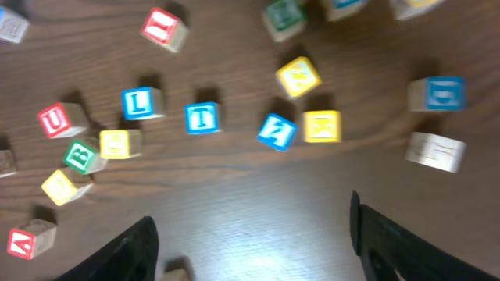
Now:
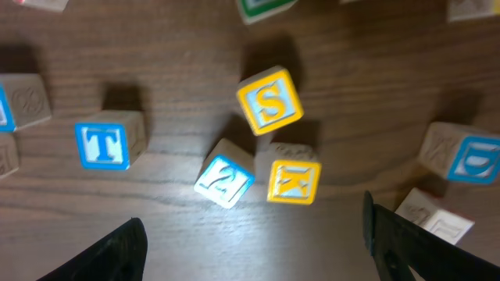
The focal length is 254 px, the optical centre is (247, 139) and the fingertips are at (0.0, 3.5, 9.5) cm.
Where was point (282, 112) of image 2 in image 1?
[307, 81]
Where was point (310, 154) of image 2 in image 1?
[330, 109]
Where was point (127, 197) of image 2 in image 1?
[210, 167]
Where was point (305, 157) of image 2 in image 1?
[327, 109]
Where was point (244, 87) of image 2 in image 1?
[280, 70]
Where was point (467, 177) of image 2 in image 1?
[444, 107]
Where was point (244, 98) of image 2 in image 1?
[281, 76]
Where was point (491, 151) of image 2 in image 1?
[449, 85]
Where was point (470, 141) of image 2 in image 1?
[431, 81]
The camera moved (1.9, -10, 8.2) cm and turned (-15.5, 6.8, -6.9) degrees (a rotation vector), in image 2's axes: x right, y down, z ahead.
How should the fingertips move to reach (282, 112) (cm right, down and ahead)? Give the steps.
Match in image 1: (307, 81)
Lens distortion: small
Without the rotation = (307, 81) rotated by (15.5, -6.8, 6.9) degrees = (292, 11)
Shift in y = 11 - 112 = -101 px
Pixels from centre = 11 - 139 = -128 px
Depth = (focal length * move down - pixels from centre * move ahead) / shift = (254 * (-10) - (-128) * 8.2) / (-101) = (-2540 - (-1049.6)) / (-101) = -1490.4 / (-101) = 14.8 cm
Right of the camera = (x - centre x) * depth / focal length = (282 - 247) * 14.8 / 254 = 2.0 cm
Down from the camera = (y - centre y) * depth / focal length = (112 - 139) * 14.8 / 254 = -1.6 cm
Offset = (right, down, depth) - fingertips = (2.0, -1.6, 14.8) - (0.0, 3.5, 9.5) = (2.0, -5.1, 5.3) cm
Is that point where the fingertips would close? no
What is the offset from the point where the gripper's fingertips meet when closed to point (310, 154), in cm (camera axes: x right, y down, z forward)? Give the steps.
Match in image 1: (330, 109)
Lens distortion: small
Without the rotation = (330, 109) rotated by (15.5, -6.8, 6.9) degrees = (309, 47)
Shift in y = 47 - 154 = -107 px
Pixels from centre = 47 - 139 = -92 px
Depth = (focal length * move down - pixels from centre * move ahead) / shift = (254 * (-10) - (-92) * 8.2) / (-107) = (-2540 - (-754.4)) / (-107) = -1785.6 / (-107) = 16.7 cm
Right of the camera = (x - centre x) * depth / focal length = (310 - 247) * 16.7 / 254 = 4.1 cm
Down from the camera = (y - centre y) * depth / focal length = (154 - 139) * 16.7 / 254 = 1.0 cm
Offset = (right, down, depth) - fingertips = (4.1, 1.0, 16.7) - (0.0, 3.5, 9.5) = (4.1, -2.5, 7.2) cm
Is that point where the fingertips would close? no
